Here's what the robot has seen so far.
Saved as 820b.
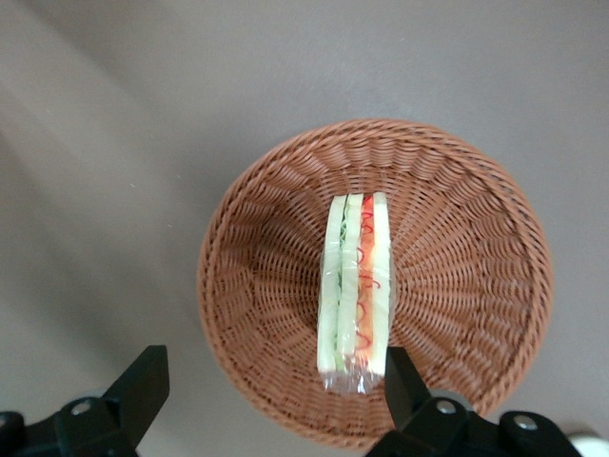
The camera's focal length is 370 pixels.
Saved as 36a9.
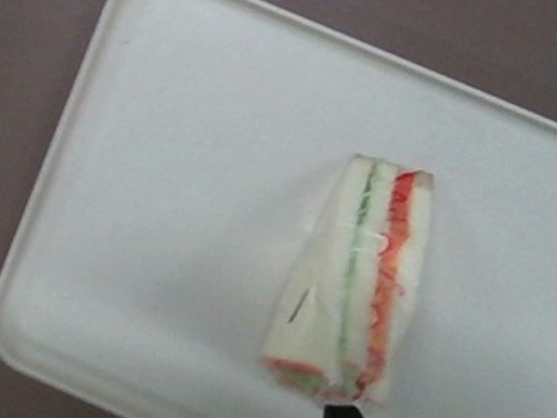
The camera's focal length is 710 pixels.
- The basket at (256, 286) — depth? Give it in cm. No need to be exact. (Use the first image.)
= 36
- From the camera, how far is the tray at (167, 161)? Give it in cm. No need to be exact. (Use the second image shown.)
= 42
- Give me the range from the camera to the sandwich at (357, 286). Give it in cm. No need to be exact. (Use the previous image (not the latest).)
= 27
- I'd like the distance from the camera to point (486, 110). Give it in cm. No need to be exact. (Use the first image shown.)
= 32
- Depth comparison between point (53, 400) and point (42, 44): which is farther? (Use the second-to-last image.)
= point (53, 400)
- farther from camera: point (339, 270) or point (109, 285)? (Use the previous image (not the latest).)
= point (109, 285)
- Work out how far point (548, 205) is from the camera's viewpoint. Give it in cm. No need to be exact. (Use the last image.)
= 43
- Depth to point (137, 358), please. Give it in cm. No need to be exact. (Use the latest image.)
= 44
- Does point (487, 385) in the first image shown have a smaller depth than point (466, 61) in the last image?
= Yes
